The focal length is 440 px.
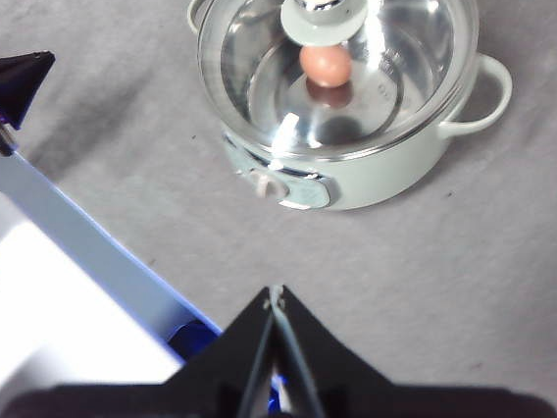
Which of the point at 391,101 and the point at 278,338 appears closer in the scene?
the point at 278,338

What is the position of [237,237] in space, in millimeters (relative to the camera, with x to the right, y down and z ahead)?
(-45, 32, 489)

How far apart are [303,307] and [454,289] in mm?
362

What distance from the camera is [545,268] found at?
0.423 m

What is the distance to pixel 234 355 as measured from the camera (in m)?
0.088

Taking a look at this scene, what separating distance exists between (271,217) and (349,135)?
0.401 feet

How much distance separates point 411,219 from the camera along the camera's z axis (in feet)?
1.513

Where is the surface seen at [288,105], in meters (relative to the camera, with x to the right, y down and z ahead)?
(0.012, -0.116, 0.497)

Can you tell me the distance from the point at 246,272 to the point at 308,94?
0.690ft

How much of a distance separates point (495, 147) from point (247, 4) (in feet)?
0.968

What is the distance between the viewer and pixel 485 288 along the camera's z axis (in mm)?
426

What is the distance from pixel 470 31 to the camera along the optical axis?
35.9cm

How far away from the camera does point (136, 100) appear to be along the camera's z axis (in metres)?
0.573

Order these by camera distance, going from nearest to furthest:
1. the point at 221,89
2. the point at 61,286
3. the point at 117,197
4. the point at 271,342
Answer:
1. the point at 271,342
2. the point at 221,89
3. the point at 61,286
4. the point at 117,197

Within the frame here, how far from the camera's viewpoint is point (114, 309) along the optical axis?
1.567 ft

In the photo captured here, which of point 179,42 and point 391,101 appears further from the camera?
point 179,42

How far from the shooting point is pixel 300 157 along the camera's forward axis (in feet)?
1.174

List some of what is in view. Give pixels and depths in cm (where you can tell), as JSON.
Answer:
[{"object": "tabletop", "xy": [464, 273], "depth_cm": 43.4}, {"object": "glass lid", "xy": [336, 57]}, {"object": "pot", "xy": [366, 184], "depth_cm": 39.1}]
